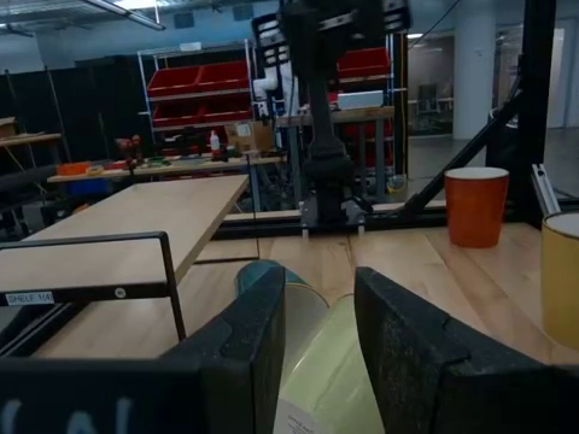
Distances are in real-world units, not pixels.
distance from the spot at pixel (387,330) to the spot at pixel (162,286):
214 millimeters
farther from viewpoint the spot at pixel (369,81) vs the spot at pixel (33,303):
the spot at pixel (369,81)
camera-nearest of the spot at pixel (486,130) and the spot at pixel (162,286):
the spot at pixel (162,286)
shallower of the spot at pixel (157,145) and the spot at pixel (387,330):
the spot at pixel (387,330)
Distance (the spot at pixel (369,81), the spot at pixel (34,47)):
3864 millimeters
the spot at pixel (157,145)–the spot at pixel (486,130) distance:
3375 millimeters
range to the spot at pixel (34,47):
4482 millimeters
